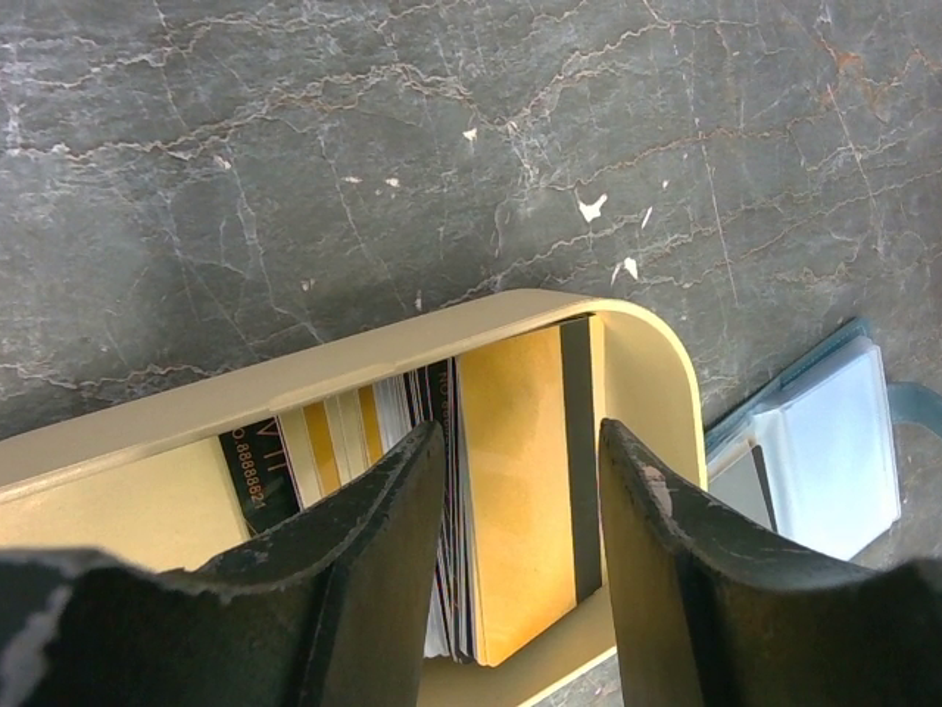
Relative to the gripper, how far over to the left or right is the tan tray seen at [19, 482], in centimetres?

8 left

